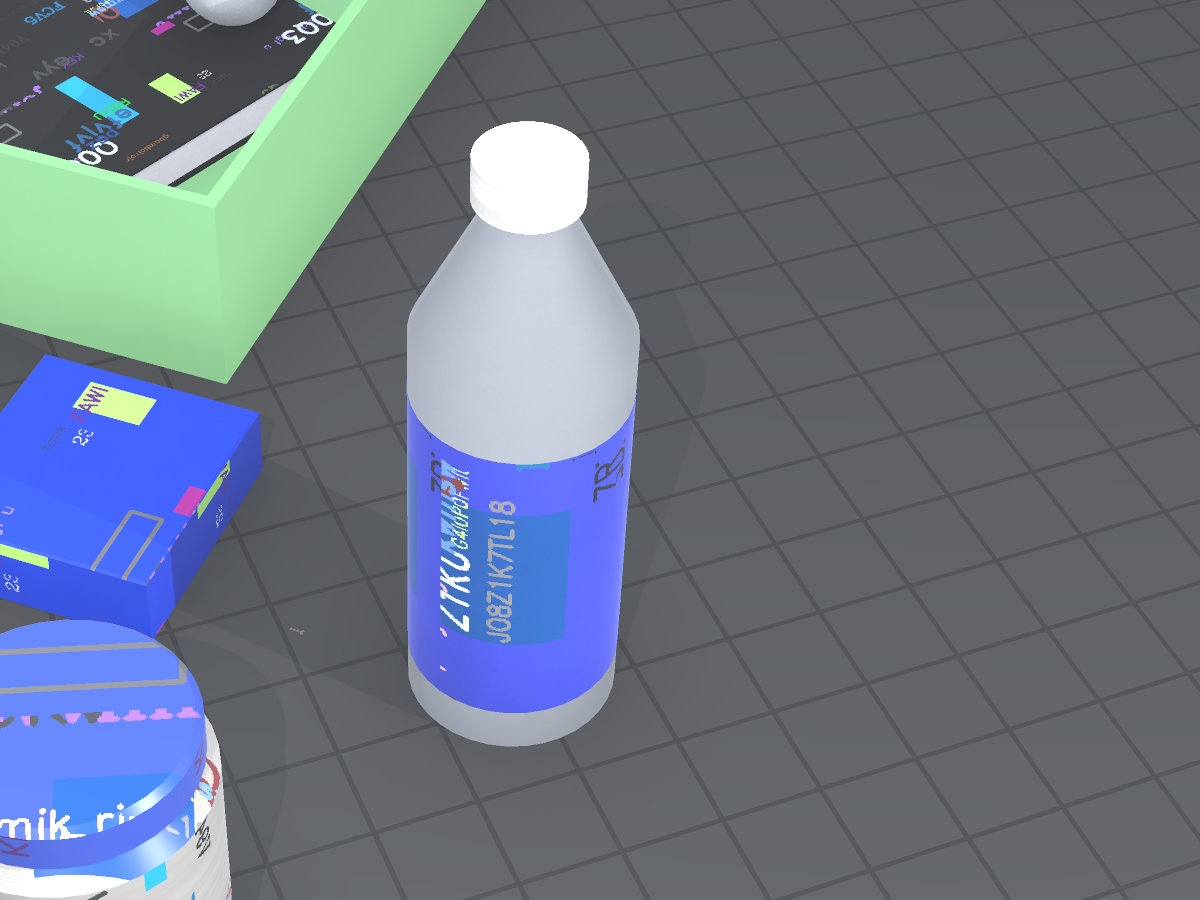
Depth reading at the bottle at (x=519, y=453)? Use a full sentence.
Measured from the camera, the bottle at (x=519, y=453) is 0.690 metres away.
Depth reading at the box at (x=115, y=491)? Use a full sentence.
Measured from the camera, the box at (x=115, y=491) is 0.803 metres away.
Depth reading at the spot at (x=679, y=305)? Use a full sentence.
Measured from the camera, the spot at (x=679, y=305) is 0.921 metres away.
